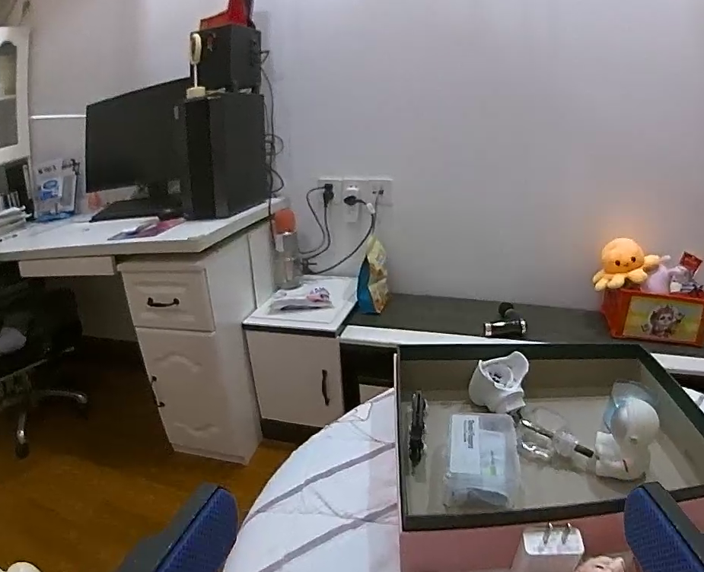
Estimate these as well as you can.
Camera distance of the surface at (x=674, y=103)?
~1.14 m

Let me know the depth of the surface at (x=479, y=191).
~1.42 m

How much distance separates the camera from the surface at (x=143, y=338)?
~1.29 m

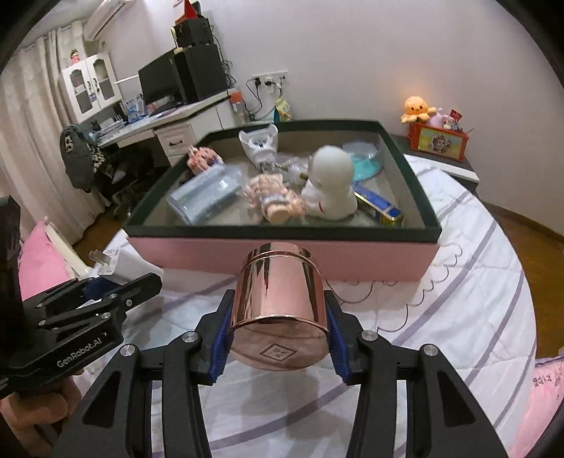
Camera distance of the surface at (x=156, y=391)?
~0.12 m

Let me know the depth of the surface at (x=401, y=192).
~0.19 m

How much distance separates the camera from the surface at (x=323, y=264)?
~0.16 m

